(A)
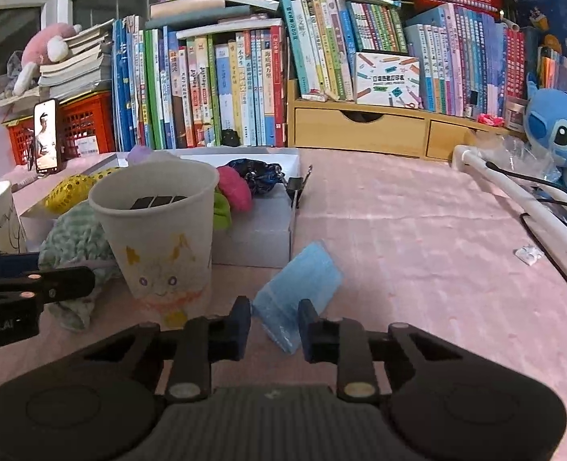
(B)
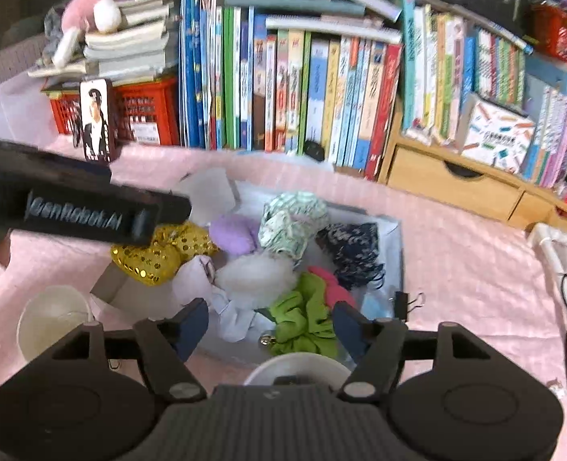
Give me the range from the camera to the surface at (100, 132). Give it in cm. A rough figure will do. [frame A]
Along the camera's viewing axis, the surface at (100, 132) is 51 cm out.
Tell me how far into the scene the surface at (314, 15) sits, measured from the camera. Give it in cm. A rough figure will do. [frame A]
The estimated depth of the surface at (314, 15) from the camera is 46 cm.
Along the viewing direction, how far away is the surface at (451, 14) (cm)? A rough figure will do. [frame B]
The picture puts the surface at (451, 14) at a depth of 31 cm.
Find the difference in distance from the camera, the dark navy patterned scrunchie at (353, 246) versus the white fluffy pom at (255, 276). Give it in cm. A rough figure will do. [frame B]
The depth gap between the white fluffy pom at (255, 276) and the farther dark navy patterned scrunchie at (353, 246) is 7 cm.
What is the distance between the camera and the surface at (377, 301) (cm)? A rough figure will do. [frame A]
The distance from the camera to the surface at (377, 301) is 20 cm.
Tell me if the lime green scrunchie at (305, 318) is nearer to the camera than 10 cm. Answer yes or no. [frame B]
No.
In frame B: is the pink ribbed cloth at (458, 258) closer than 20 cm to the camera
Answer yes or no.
No.
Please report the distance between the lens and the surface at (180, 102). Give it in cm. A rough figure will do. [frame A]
The depth of the surface at (180, 102) is 53 cm.
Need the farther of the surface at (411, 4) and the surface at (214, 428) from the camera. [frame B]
As for the surface at (411, 4) and the surface at (214, 428), the farther away is the surface at (411, 4).
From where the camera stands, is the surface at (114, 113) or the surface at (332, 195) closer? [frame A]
Measured from the camera, the closer of the surface at (114, 113) and the surface at (332, 195) is the surface at (332, 195).
